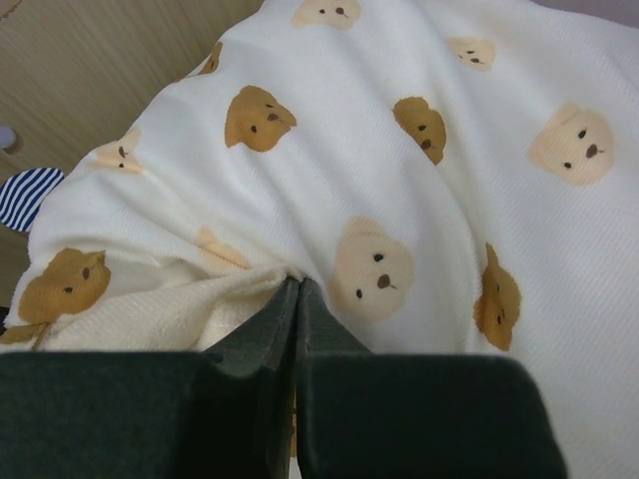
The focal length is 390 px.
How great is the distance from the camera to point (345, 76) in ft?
0.572

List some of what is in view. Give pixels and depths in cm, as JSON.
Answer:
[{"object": "bear-print cushion", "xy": [419, 150], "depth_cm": 15.5}]

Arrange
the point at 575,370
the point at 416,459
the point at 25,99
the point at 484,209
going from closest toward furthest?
the point at 416,459 < the point at 575,370 < the point at 484,209 < the point at 25,99

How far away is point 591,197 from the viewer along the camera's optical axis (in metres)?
0.138

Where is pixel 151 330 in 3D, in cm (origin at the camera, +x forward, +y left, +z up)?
(12.9, 5.5, -3.1)

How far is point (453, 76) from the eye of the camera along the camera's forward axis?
6.60 inches

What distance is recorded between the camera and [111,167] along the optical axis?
0.171 m

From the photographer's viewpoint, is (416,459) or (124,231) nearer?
(416,459)

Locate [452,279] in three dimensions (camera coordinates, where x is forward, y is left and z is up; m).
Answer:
(0.141, -0.050, -0.016)

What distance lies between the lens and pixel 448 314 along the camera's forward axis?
0.138 m

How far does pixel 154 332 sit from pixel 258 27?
0.163 m

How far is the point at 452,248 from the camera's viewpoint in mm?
144

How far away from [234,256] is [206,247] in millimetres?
12

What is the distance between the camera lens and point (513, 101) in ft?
0.535

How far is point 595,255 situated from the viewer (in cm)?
12.8

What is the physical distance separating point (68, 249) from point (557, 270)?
0.593 feet

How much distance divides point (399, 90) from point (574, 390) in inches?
5.22

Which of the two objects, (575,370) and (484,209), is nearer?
(575,370)
